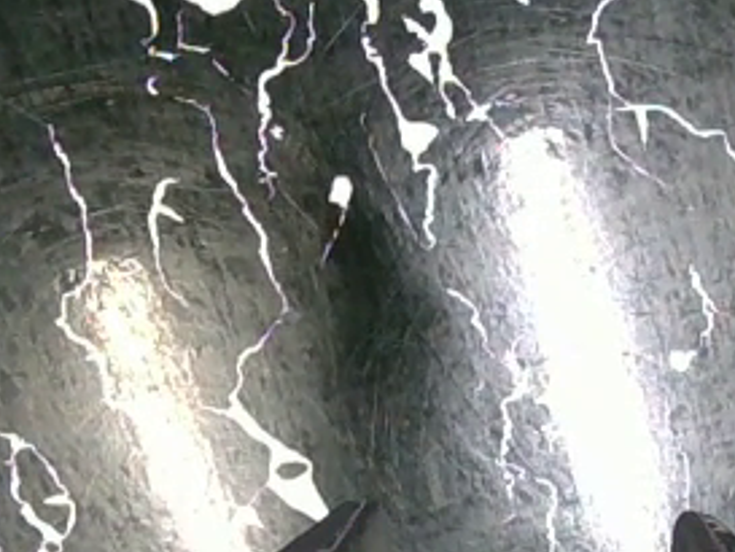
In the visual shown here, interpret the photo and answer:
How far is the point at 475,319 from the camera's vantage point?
246mm

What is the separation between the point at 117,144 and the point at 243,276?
0.04 meters

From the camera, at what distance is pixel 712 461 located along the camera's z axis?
25.3 centimetres

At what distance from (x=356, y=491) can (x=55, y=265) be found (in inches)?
3.29

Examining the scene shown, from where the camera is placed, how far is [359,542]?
5.21 inches

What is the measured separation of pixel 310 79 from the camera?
239 millimetres

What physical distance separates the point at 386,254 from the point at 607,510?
8.4 centimetres

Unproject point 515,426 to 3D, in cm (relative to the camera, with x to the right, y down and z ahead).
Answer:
(3.6, 3.6, 25.0)

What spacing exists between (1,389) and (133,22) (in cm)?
8.5

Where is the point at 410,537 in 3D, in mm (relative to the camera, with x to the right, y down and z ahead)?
(10, 64, 253)

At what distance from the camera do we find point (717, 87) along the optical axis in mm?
241

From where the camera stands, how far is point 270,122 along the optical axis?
240mm

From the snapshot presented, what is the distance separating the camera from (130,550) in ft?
0.83

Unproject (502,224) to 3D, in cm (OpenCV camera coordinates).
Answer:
(3.1, -1.2, 24.4)

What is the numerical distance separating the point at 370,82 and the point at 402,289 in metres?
0.05

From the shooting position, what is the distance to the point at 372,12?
237mm

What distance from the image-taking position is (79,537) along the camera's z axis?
25.1cm

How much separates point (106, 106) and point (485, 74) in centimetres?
8.1
